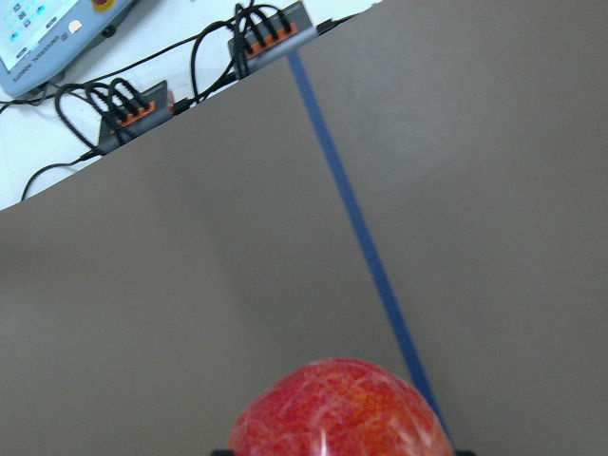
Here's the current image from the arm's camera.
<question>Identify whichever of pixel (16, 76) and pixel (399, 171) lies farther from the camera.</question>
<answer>That's pixel (16, 76).</answer>
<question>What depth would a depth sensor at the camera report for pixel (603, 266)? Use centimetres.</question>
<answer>Close to 27.5 cm.</answer>
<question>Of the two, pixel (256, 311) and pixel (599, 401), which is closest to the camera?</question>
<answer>The closer one is pixel (599, 401).</answer>
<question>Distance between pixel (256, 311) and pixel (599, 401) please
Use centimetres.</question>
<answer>23.0 cm or so.</answer>
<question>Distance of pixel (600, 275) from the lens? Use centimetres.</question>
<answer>Approximately 27.4 cm.</answer>
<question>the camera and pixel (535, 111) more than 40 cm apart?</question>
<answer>no</answer>
